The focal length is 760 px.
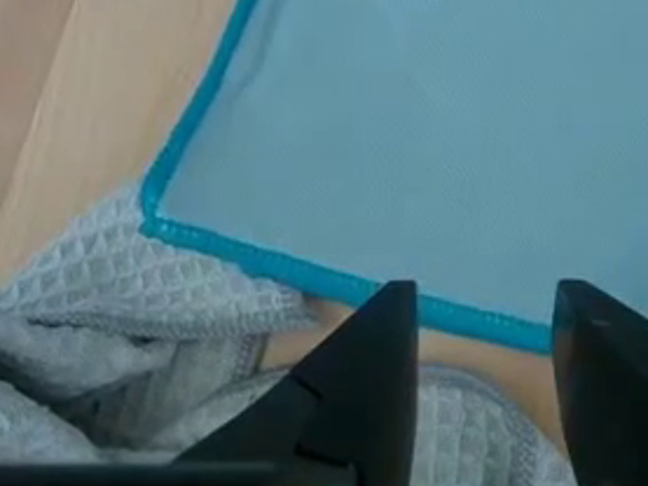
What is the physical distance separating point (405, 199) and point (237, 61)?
70mm

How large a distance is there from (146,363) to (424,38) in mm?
123

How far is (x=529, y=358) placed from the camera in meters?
0.201

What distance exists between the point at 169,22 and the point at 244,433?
0.208m

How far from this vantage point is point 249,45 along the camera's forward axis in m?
0.238

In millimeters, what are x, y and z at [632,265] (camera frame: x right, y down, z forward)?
(83, 6, 195)

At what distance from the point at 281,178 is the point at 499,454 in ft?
0.327

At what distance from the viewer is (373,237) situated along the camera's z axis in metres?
0.219

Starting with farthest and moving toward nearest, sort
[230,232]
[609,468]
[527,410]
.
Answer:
[230,232]
[527,410]
[609,468]

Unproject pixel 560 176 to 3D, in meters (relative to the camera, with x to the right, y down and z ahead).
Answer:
(0.066, -0.019, 0.204)

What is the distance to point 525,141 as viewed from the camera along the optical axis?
209 mm

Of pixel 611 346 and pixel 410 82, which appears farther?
pixel 410 82

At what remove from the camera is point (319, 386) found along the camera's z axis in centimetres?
7.5

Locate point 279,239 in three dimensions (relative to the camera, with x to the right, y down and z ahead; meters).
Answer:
(-0.012, -0.001, 0.227)

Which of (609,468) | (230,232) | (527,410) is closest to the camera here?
(609,468)

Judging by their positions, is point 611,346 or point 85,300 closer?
point 611,346

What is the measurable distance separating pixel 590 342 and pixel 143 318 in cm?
15.7

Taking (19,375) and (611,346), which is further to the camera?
(19,375)

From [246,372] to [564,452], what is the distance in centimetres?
9.1

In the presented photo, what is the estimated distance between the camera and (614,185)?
0.655 feet

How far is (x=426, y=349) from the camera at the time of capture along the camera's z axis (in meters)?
0.210

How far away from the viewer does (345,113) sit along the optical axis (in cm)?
22.6

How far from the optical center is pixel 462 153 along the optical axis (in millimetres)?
214
